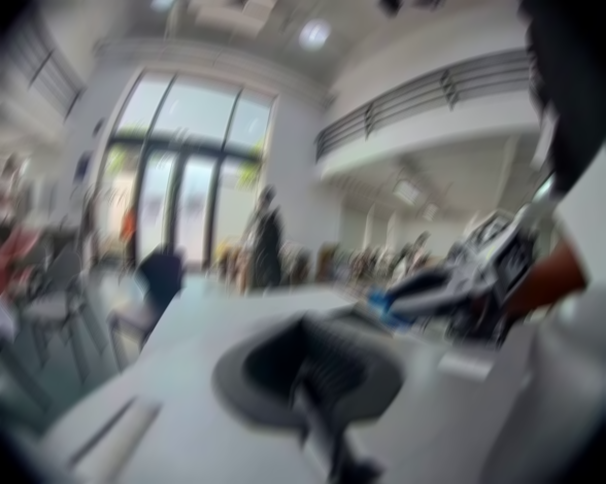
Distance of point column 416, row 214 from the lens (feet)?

approx. 16.8 ft

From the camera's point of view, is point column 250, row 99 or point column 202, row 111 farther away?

point column 250, row 99

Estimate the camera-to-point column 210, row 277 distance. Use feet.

approx. 9.2 ft

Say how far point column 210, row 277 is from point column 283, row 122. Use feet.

approx. 13.2 ft

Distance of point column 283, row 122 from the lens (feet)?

approx. 10.9 ft

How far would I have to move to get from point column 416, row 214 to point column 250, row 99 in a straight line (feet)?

approx. 21.6 ft

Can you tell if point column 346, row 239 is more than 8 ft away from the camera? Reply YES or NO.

YES

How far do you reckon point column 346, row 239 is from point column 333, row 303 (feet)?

approx. 14.5 ft

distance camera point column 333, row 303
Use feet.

approx. 2.1 ft

